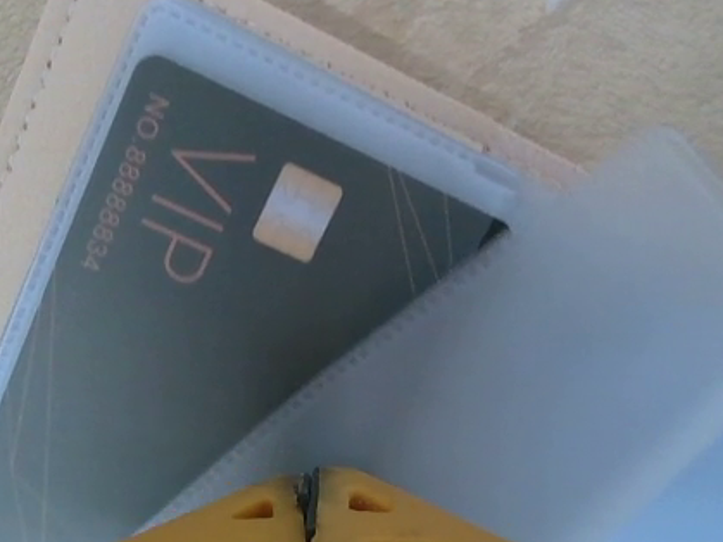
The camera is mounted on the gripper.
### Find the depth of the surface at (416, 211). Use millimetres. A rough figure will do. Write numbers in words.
ninety millimetres

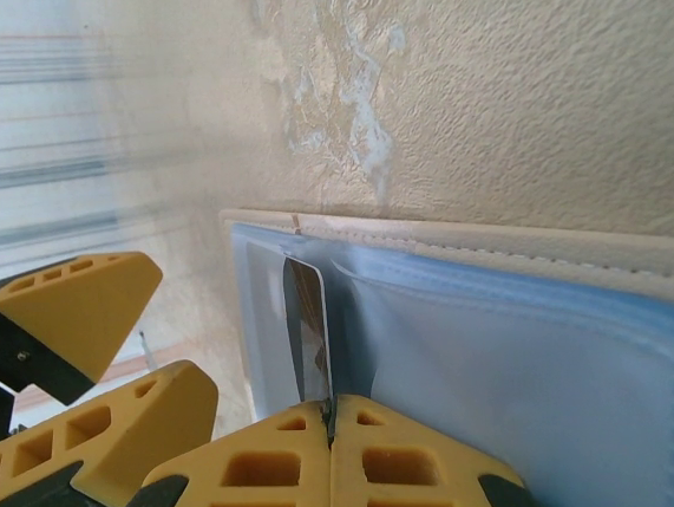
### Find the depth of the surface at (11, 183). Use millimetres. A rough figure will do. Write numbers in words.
five hundred fifty-one millimetres

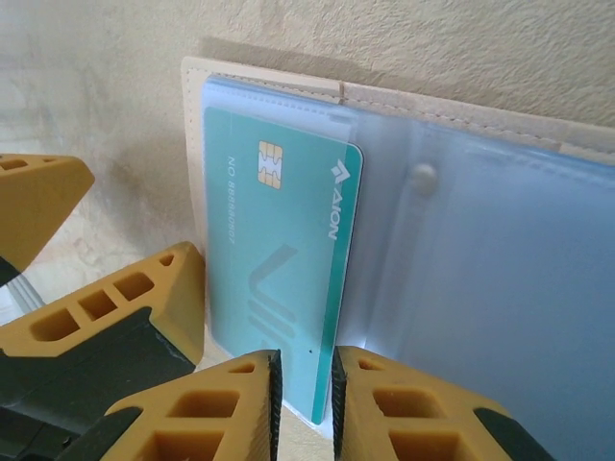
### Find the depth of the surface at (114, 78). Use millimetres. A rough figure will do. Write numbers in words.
one hundred sixty-four millimetres

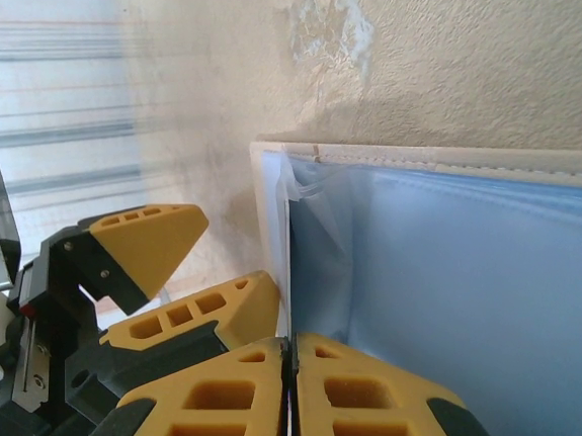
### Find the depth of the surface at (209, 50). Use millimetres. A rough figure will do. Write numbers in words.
two hundred millimetres

